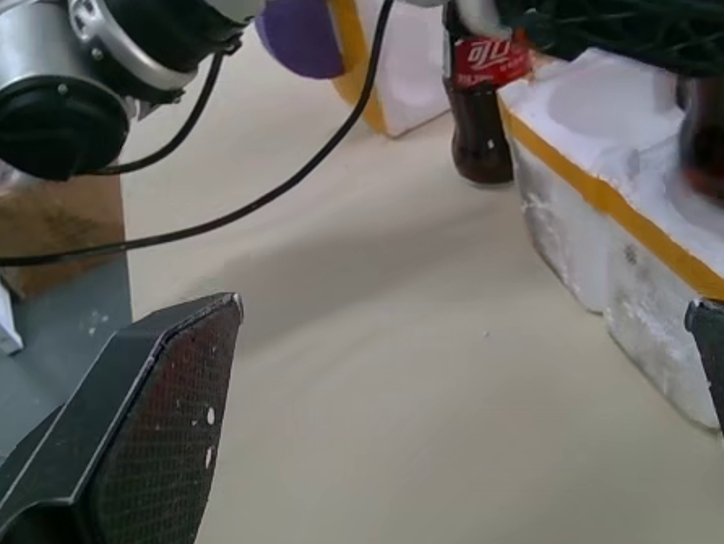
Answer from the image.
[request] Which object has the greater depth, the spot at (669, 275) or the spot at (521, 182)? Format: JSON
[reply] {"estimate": "spot at (521, 182)"}
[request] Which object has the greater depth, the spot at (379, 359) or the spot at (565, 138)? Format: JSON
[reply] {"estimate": "spot at (379, 359)"}
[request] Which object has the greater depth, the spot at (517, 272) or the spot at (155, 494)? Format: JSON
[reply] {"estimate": "spot at (517, 272)"}
